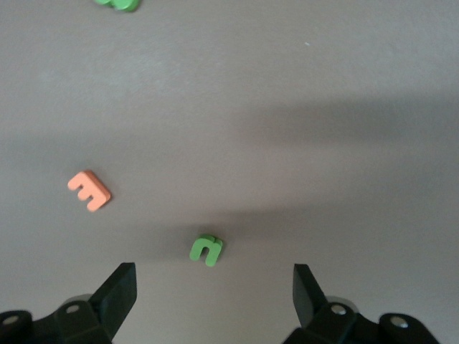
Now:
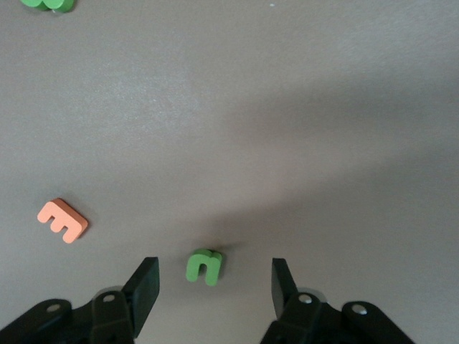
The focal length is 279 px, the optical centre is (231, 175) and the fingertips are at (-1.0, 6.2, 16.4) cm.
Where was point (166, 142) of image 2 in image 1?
[192, 138]
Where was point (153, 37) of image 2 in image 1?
[201, 49]
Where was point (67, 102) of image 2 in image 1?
[113, 89]
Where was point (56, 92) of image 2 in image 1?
[104, 79]
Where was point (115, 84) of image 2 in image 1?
[157, 81]
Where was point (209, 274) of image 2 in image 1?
[210, 256]
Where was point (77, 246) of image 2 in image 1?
[98, 215]
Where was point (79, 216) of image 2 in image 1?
[105, 189]
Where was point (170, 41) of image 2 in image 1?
[215, 55]
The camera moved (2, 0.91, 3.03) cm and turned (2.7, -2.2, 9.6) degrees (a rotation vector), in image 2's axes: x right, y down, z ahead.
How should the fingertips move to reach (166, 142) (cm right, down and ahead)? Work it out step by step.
In image 1: (192, 138)
Lens distortion: small
With the camera's turn undone = (192, 138) rotated by (-2.7, 2.2, -9.6) degrees = (199, 157)
Shift in x = 199 - 166 = 33 px
Pixels from centre = 199 - 231 = -32 px
Depth = (focal length * move right - pixels from centre * move ahead) / shift = (279 * 2 - (-32) * 3.03) / 33 = (558 - (-96.96)) / 33 = 654.96 / 33 = 19.8 cm
Right of the camera = (x - centre x) * depth / focal length = (166 - 231) * 19.8 / 279 = -4.6 cm
Down from the camera = (y - centre y) * depth / focal length = (142 - 175) * 19.8 / 279 = -2.3 cm
Offset = (right, down, depth) - fingertips = (-4.6, -2.3, 19.8) - (-1.0, 6.2, 16.4) = (-3.6, -8.5, 3.4) cm
Would the fingertips close on that exact spot? no
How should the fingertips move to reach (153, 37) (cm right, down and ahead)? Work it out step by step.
In image 1: (201, 49)
Lens distortion: small
With the camera's turn undone = (201, 49) rotated by (-2.7, 2.2, -9.6) degrees = (193, 71)
Shift in x = 193 - 153 = 40 px
Pixels from centre = 193 - 231 = -38 px
Depth = (focal length * move right - pixels from centre * move ahead) / shift = (279 * 2 - (-38) * 3.03) / 40 = (558 - (-115.14)) / 40 = 673.14 / 40 = 16.8 cm
Right of the camera = (x - centre x) * depth / focal length = (153 - 231) * 16.8 / 279 = -4.7 cm
Down from the camera = (y - centre y) * depth / focal length = (37 - 175) * 16.8 / 279 = -8.3 cm
Offset = (right, down, depth) - fingertips = (-4.7, -8.3, 16.8) - (-1.0, 6.2, 16.4) = (-3.7, -14.5, 0.4) cm
Would the fingertips close on that exact spot? no
